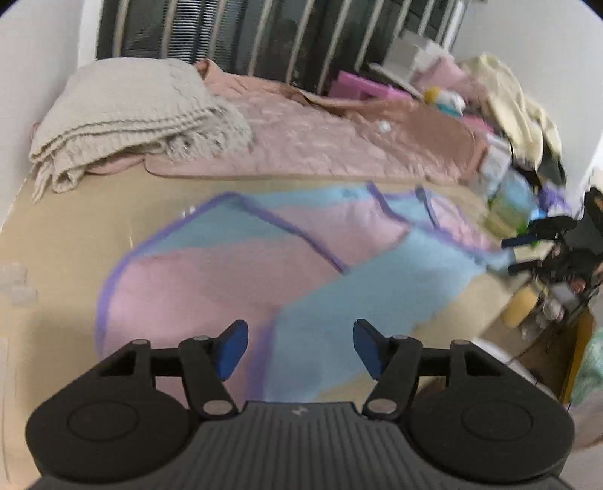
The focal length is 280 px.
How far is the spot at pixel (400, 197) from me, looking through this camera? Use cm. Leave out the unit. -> 42.5
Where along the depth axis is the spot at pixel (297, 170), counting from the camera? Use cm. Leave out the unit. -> 39.7
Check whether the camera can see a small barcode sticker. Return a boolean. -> false
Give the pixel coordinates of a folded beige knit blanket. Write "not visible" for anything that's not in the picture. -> (132, 117)
